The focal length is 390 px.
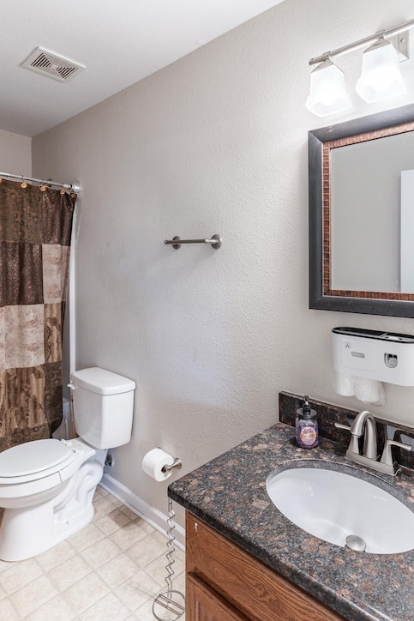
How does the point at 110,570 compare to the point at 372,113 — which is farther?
the point at 110,570

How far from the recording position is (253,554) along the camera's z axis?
0.84 metres

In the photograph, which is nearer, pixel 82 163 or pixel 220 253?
pixel 220 253

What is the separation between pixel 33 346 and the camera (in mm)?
2462

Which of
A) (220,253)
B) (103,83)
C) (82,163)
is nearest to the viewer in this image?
(220,253)

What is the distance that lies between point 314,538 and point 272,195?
42.3 inches

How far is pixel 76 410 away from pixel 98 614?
97 cm

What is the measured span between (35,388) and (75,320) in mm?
470

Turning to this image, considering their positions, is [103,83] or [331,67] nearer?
[331,67]

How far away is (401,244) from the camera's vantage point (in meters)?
1.10

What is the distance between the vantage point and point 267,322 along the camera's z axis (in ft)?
4.84

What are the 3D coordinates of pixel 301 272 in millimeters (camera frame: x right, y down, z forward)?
(334, -137, 1352)

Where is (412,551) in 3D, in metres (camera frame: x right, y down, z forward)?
(0.41, 0.48, 0.78)

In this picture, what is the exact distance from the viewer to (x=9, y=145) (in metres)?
2.82

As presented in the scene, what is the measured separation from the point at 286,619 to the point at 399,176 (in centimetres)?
111

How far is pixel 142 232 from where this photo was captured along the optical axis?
2010mm

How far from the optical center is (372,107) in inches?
44.3

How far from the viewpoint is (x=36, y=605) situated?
5.60 ft

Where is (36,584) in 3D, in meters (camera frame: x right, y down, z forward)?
(-0.73, 1.18, 1.81)

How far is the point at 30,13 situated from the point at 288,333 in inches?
60.9

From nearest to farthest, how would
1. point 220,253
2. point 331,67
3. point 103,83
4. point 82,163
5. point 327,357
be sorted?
1. point 331,67
2. point 327,357
3. point 220,253
4. point 103,83
5. point 82,163

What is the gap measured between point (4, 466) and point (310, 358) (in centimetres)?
153

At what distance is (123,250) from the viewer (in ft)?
7.08
